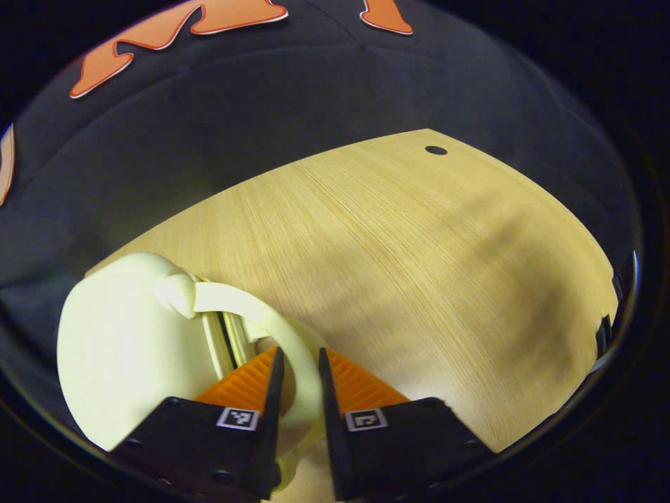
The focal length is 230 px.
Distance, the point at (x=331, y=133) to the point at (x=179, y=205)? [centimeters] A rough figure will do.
33
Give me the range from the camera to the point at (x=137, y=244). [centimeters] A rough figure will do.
33
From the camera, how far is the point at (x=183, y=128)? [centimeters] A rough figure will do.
22
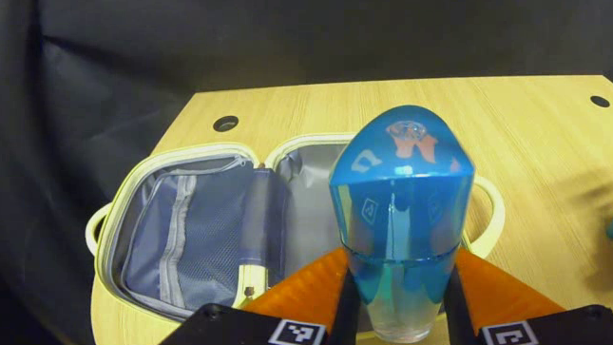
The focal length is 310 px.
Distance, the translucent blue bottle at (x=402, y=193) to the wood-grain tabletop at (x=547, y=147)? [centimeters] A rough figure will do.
52
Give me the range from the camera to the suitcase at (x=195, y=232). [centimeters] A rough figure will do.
38
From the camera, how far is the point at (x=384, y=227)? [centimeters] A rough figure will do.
8
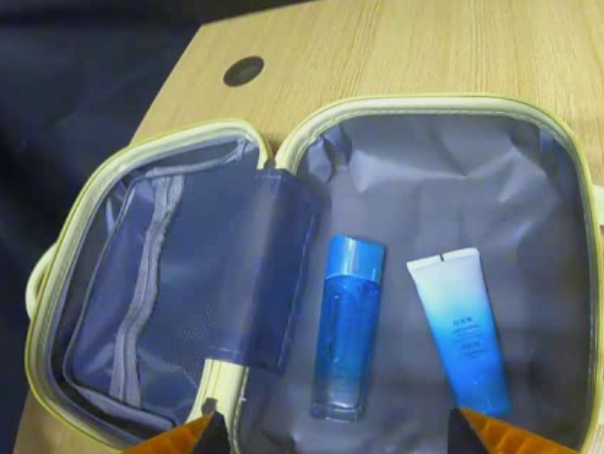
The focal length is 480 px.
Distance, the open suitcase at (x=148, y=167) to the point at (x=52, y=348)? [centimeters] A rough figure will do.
22
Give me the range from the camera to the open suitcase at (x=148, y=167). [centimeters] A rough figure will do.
44
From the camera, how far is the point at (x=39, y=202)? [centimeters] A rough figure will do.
80
